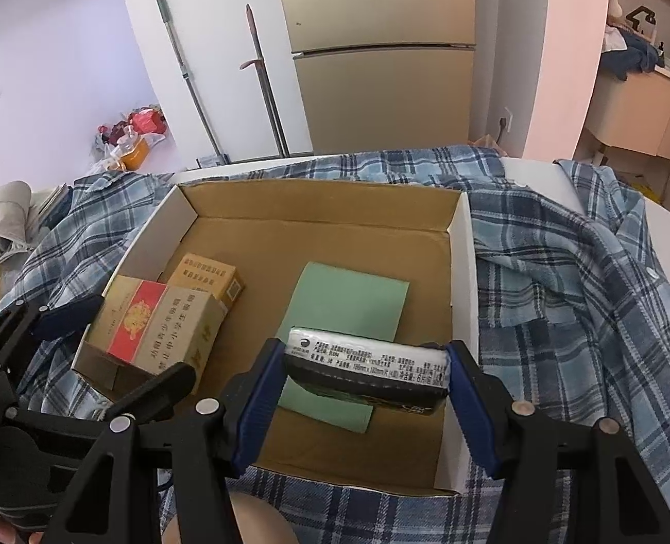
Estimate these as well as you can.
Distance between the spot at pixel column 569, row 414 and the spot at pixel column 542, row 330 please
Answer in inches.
about 2.3 in
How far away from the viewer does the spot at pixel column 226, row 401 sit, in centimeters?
about 8.1 cm
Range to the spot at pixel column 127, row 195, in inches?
about 12.9 in
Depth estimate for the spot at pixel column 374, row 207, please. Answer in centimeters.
about 22.9 cm
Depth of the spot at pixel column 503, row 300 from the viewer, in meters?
about 0.191 m
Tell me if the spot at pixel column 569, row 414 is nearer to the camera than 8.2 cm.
no
